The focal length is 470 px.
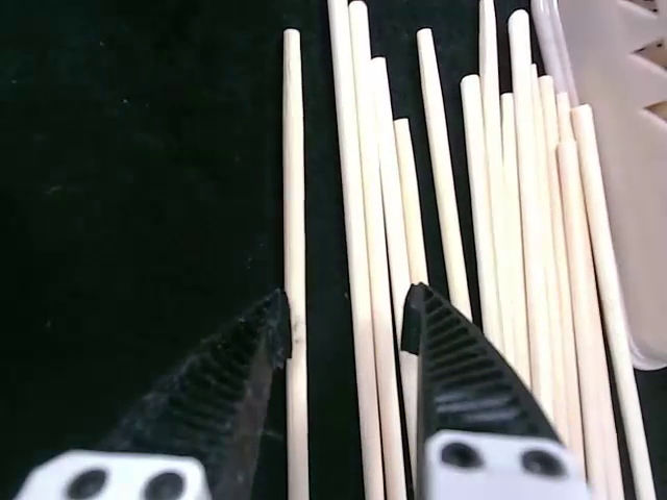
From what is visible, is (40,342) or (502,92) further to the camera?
(502,92)

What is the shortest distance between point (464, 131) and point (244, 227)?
3.00 inches

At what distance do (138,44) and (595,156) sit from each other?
14.2 cm

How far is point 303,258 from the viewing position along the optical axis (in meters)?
0.14

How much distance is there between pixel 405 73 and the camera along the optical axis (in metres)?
0.15

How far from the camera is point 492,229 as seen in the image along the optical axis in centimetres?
15.1

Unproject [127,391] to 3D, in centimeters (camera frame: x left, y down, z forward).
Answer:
(5.3, 3.9, 12.5)

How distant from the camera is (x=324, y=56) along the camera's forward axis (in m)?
0.14

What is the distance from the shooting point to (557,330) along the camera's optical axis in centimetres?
15.5

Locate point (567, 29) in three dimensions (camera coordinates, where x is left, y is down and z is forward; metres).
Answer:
(-0.076, -0.068, 0.151)

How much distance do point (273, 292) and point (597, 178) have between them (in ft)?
0.36

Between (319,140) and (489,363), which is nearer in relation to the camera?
(489,363)

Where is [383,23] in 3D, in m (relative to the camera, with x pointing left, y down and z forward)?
(-0.017, -0.067, 0.144)

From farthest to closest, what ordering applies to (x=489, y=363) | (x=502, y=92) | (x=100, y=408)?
(x=502, y=92) > (x=100, y=408) > (x=489, y=363)

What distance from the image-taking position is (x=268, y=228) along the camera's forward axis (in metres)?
0.14

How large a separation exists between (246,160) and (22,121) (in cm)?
5.6

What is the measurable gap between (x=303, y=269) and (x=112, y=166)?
58mm

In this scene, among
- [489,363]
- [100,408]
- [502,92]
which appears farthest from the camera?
[502,92]

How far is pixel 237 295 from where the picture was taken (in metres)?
0.13

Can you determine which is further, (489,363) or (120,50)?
(120,50)

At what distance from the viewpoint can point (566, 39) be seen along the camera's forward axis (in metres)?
0.15

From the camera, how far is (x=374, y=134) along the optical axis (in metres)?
0.14

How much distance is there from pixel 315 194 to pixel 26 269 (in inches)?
3.04
